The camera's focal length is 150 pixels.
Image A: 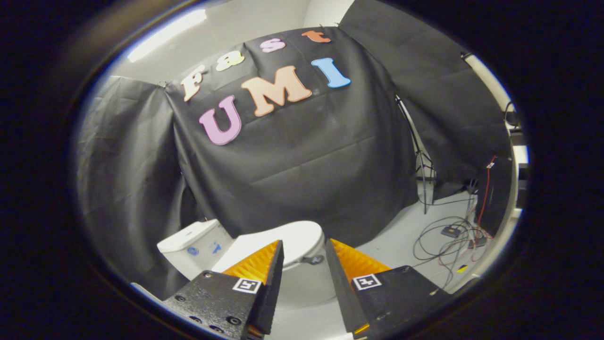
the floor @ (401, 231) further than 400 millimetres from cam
yes
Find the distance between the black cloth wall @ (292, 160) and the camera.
about 775 millimetres
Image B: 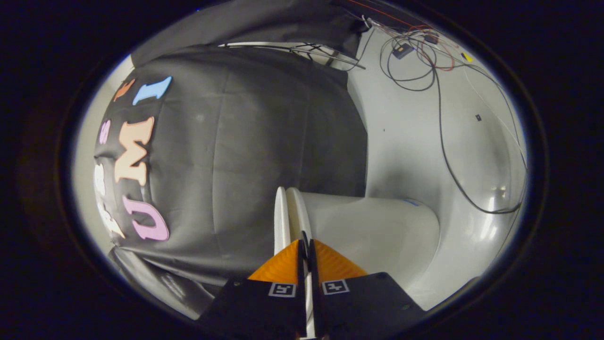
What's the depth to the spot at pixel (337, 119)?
about 568 millimetres
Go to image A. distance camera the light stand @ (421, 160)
about 806 millimetres
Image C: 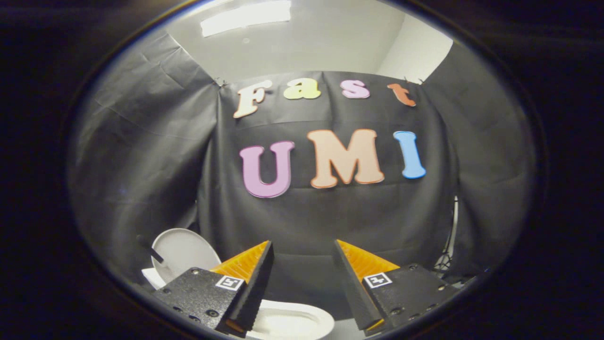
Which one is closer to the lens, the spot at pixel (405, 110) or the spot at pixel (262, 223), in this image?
the spot at pixel (262, 223)
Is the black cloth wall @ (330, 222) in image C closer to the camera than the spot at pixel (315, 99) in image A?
yes
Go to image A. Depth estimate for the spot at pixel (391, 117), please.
about 734 millimetres
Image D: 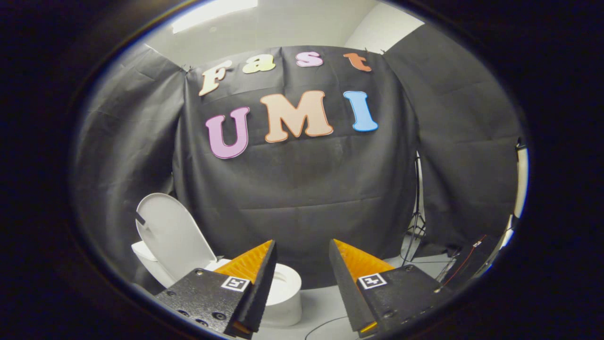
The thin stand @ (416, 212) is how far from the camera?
about 759 millimetres
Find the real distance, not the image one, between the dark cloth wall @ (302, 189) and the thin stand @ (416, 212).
about 766 millimetres
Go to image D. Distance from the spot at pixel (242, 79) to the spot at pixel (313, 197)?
about 954 millimetres
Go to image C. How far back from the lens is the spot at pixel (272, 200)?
about 677 millimetres
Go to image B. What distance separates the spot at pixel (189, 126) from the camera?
about 433 millimetres
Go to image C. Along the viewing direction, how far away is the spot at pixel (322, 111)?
about 787 millimetres
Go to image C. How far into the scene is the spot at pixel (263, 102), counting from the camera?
about 863 millimetres
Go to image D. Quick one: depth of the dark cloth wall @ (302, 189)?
about 725 millimetres
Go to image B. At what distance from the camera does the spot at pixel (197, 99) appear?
about 411 millimetres
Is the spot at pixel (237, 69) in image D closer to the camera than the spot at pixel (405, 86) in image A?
no
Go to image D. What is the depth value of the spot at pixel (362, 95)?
about 740 millimetres
